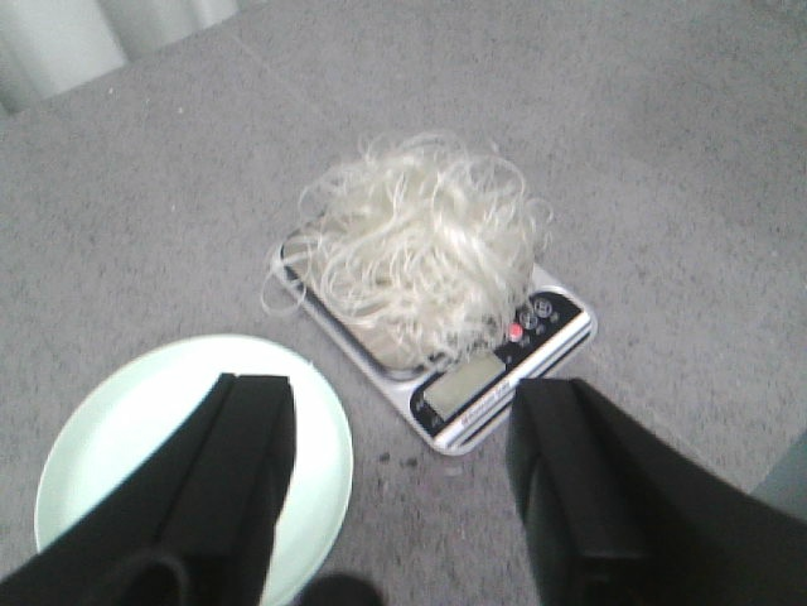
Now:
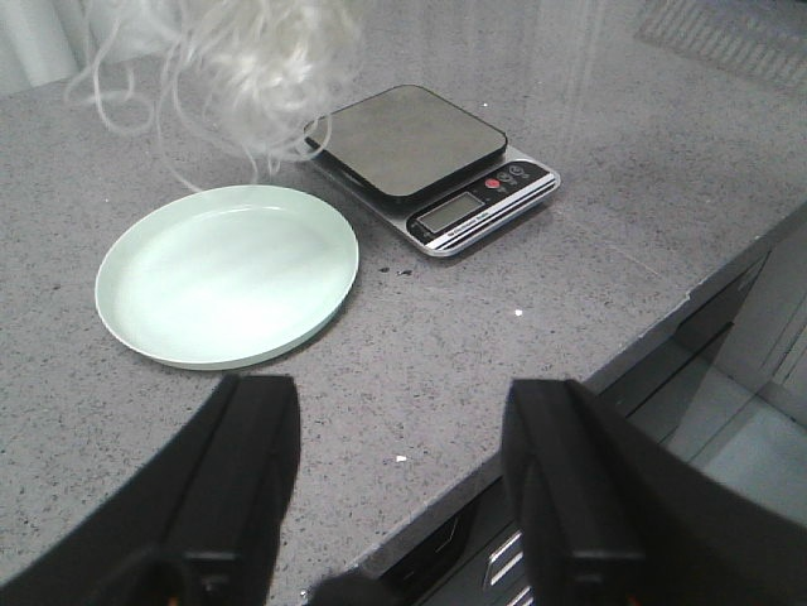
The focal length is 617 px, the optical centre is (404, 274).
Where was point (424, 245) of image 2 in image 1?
[433, 439]
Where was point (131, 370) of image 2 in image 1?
out of view
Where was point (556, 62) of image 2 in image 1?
[588, 95]
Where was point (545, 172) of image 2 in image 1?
[578, 310]
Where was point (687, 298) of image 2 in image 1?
hidden
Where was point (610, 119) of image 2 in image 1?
[654, 195]
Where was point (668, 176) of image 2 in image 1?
[725, 296]
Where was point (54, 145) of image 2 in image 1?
out of view
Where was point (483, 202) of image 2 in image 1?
[504, 365]
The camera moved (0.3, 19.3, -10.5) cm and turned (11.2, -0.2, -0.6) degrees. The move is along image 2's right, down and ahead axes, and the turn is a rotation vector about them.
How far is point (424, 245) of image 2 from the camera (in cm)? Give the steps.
Match in image 1: (433, 439)
Lens distortion: small
Without the rotation = (433, 439) rotated by (-11.2, 0.2, 0.6) degrees = (435, 578)
Shift in y = 578 - 245 = 333 px
Pixels from centre = 578 - 274 = 304 px
Depth = (focal length * move down - pixels from centre * move ahead) / shift = (617 * 19.3 - 304 * (-10.5)) / 333 = (11908.1 - (-3192)) / 333 = 15100.1 / 333 = 45.3 cm
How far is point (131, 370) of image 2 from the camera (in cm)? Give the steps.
Match in image 1: out of view, so can't triangulate
Estimated depth ≈ 40.3 cm
